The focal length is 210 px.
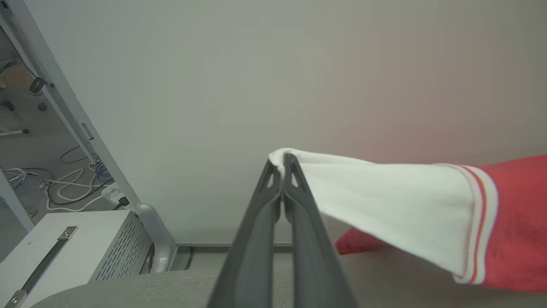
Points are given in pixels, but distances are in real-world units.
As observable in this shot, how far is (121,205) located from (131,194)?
39.7 centimetres

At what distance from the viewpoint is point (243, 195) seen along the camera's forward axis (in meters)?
0.432

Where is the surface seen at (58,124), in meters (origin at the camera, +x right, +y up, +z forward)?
(-1.588, 0.166, 1.478)

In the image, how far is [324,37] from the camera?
10.29 inches

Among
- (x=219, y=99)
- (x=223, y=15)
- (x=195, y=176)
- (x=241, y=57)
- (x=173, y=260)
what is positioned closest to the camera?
(x=223, y=15)

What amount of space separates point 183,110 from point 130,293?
0.249 meters

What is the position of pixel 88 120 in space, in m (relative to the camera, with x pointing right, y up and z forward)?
(-0.313, 0.044, 0.344)

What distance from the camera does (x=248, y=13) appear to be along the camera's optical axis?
0.250 meters

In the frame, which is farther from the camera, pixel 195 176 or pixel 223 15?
pixel 195 176

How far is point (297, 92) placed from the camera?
30.3cm

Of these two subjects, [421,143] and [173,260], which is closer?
[421,143]

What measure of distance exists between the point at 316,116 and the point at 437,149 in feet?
0.729

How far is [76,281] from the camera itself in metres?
0.407

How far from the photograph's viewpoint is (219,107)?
322 millimetres

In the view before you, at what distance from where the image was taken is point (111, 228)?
516 mm

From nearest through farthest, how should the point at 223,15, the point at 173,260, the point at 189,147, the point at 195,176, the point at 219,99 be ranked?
the point at 223,15 → the point at 219,99 → the point at 189,147 → the point at 195,176 → the point at 173,260

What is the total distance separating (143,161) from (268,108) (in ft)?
0.866

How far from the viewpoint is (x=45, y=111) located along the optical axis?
1729mm

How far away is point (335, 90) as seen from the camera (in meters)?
0.299

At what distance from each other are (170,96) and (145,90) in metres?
0.038

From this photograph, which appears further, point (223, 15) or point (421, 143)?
point (421, 143)

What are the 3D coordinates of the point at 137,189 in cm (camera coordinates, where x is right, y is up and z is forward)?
(-28.9, -9.1, 44.1)

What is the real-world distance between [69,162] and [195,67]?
1251 mm
